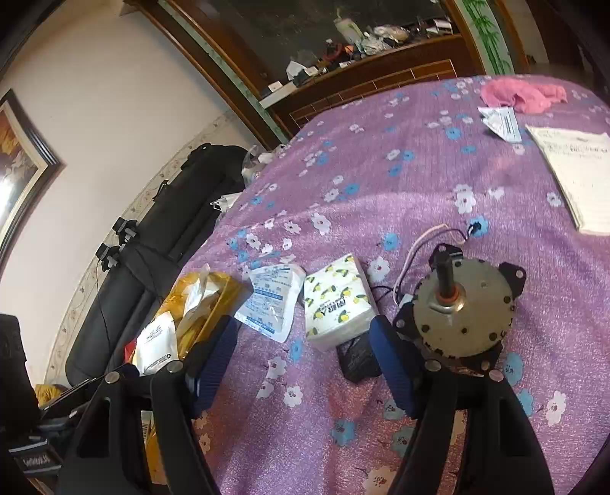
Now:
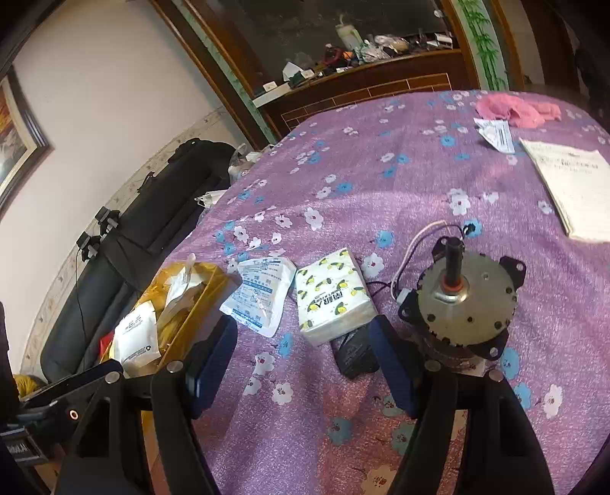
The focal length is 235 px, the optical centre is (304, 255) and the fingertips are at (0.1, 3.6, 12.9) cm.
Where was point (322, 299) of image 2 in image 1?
[326, 306]
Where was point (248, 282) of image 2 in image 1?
[259, 291]
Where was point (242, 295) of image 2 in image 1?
[254, 303]
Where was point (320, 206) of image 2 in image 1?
[326, 211]
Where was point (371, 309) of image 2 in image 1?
[373, 316]
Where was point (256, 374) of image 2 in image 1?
[268, 378]
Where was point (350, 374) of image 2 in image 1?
[354, 378]
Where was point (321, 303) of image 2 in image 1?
[326, 311]
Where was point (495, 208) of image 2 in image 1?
[501, 204]
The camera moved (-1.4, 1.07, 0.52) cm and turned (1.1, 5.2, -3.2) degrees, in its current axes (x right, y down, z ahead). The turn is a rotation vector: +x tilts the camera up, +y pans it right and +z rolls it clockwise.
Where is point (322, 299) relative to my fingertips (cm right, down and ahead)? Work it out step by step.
Match in image 1: (326, 306)
Lens distortion: small
Corrected for the turn = (326, 306) rotated by (-1.1, -5.2, 3.2) degrees = (302, 311)
Disparity in x = 302 - 322 = -20 px
Pixels from centre = 302 - 304 = -2 px
Depth = (focal length × move right - pixels from centre × move ahead) / disparity = (235 × (-1.4) - (-2) × 0.52) / (-20) = (-329 - (-1.04)) / (-20) = -327.96 / (-20) = 16.4 cm
Right of the camera = (x - centre x) × depth / focal length = (322 - 304) × 16.4 / 235 = 1.3 cm
Down from the camera = (y - centre y) × depth / focal length = (299 - 255) × 16.4 / 235 = 3.1 cm
Offset = (right, down, depth) - fingertips = (1.3, 3.1, 16.4) - (0.1, 3.6, 12.9) = (1.2, -0.5, 3.5) cm
Between the fingers? no
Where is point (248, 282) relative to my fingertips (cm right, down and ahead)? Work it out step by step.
Match in image 1: (259, 291)
Lens distortion: small
Corrected for the turn = (259, 291) rotated by (-1.1, -5.2, 3.2) degrees = (234, 293)
Disparity in x = 234 - 248 = -14 px
Pixels from centre = 234 - 304 = -70 px
Depth = (focal length × move right - pixels from centre × move ahead) / disparity = (235 × (-1.4) - (-70) × 0.52) / (-14) = (-329 - (-36.4)) / (-14) = -292.6 / (-14) = 20.9 cm
Right of the camera ≈ -5.1 cm
Down from the camera ≈ 2.5 cm
Offset = (right, down, depth) - fingertips = (-5.1, 2.5, 20.9) - (0.1, 3.6, 12.9) = (-5.2, -1.1, 8.0) cm
Between the fingers? no
